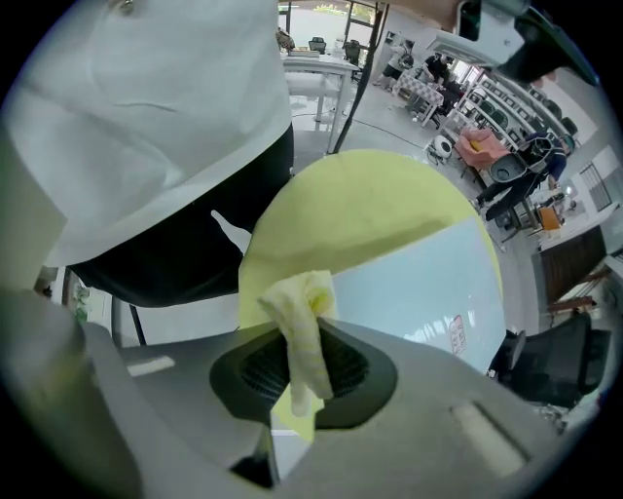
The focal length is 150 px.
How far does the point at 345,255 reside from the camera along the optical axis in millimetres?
188

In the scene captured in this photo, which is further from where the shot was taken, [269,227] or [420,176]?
[420,176]

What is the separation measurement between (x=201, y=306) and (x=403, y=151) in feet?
8.38

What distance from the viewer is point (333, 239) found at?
0.19 metres

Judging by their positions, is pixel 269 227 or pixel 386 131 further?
pixel 386 131

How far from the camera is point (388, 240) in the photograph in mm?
201

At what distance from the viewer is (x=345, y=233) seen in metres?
0.20

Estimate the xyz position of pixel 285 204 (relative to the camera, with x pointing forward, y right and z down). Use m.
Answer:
(0.204, -0.032, -0.058)

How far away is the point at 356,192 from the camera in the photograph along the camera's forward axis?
222 mm

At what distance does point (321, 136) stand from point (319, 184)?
1551mm

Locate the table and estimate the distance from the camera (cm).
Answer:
(360, 200), 21.8 cm

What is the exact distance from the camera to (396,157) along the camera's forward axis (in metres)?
0.27

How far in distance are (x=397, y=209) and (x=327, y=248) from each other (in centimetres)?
14.4

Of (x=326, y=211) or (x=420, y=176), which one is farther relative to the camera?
(x=420, y=176)

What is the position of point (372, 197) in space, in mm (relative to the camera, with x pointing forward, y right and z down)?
(223, 105, -77)

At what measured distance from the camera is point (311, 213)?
0.20 metres

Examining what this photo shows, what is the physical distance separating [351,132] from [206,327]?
2.34 metres

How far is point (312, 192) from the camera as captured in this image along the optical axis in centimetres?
21.4

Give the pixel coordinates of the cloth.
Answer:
(300, 317)
